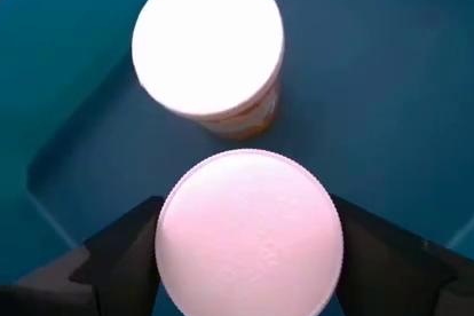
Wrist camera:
Tell me the sideways offset of the dark teal bin @ column 431, row 86 relative to the end effector. A rough figure will do. Reply in plain English.

To be in line with the dark teal bin @ column 431, row 86, the fingertips should slide 9 cm right.

From the wrist camera view, how far is the white-capped bottle @ column 249, row 245 from the fingertips? A rough figure will do. Reply in plain English.

The distance from the fingertips to the white-capped bottle @ column 249, row 245 is 2 cm.

Along the gripper's axis, how far is the dark teal bin @ column 431, row 86 ahead of the jaws? A rough figure will do. Reply in plain English.

Only counting the approach direction, the dark teal bin @ column 431, row 86 is forward of the fingertip plane by 6 cm.

Would you say the end effector should go up or down, in its camera view, to point directly at the dark teal bin @ column 431, row 86? Reply in plain English.

In the camera picture, the jaws need to travel toward the dark teal bin @ column 431, row 86 by going up.

